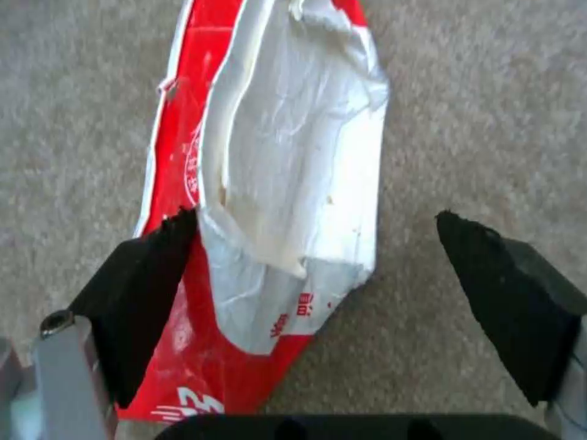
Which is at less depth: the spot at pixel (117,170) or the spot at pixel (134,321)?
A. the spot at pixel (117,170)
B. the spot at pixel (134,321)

B

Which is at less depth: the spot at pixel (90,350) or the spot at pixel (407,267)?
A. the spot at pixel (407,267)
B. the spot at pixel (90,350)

B

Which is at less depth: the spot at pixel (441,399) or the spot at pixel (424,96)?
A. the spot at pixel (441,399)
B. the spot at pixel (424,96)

A

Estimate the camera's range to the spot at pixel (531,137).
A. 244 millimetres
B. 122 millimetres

B

